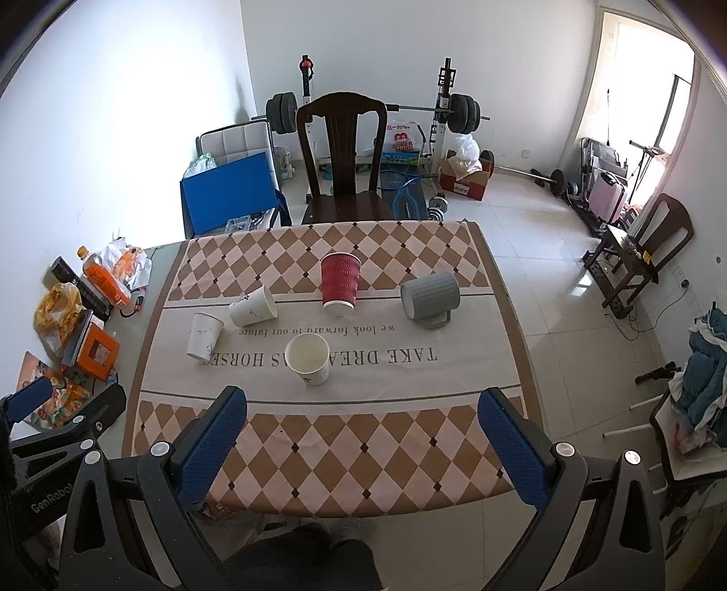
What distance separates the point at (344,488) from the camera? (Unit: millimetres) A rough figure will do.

~411 millimetres

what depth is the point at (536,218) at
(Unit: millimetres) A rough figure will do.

~1985 millimetres

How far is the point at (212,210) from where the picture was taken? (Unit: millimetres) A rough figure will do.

~1164 millimetres

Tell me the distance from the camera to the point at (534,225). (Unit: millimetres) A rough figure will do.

~1927 millimetres

